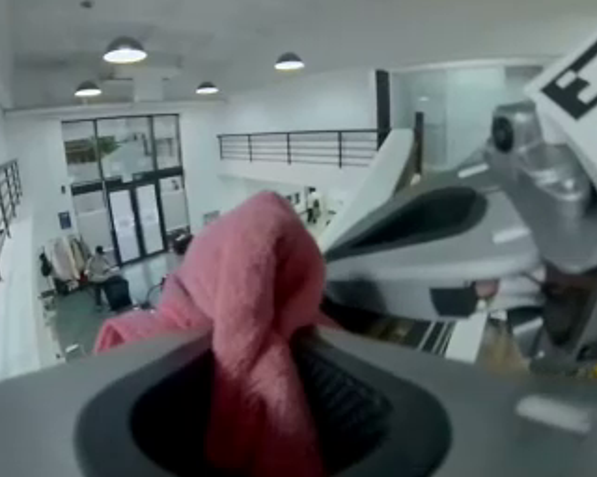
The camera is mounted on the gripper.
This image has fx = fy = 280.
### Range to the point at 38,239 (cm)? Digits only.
487

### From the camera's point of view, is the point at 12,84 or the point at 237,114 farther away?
point at 237,114

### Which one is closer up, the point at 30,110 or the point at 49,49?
point at 49,49

